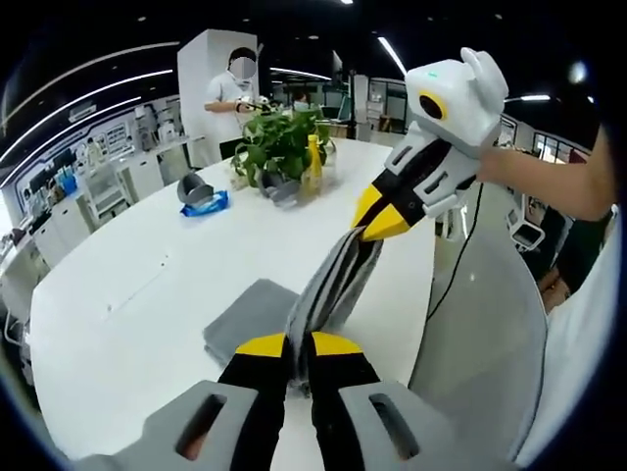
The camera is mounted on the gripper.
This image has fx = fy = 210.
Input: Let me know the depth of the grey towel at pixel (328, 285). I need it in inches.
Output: Roughly 5.5 inches.
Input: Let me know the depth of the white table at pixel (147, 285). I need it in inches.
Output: Roughly 15.1 inches.
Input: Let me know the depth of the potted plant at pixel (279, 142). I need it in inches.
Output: Roughly 24.4 inches.
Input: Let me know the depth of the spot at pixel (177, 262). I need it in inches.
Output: Roughly 17.7 inches.
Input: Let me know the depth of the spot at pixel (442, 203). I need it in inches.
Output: Roughly 5.5 inches.
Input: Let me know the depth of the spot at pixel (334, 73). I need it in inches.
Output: Roughly 56.2 inches.
